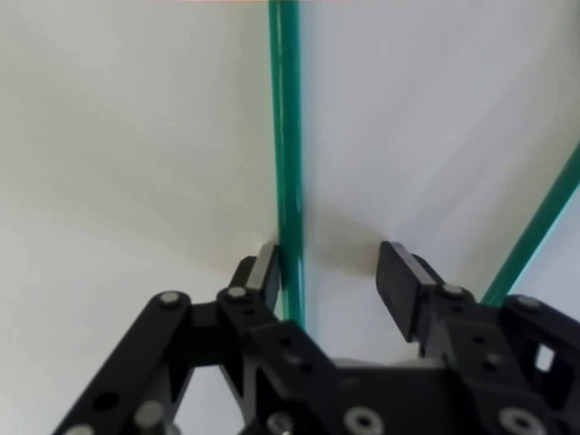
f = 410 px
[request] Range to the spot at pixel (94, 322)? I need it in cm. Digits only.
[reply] 15.9
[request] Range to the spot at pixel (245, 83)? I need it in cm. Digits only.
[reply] 13.3
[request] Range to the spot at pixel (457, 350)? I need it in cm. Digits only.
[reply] 9.5
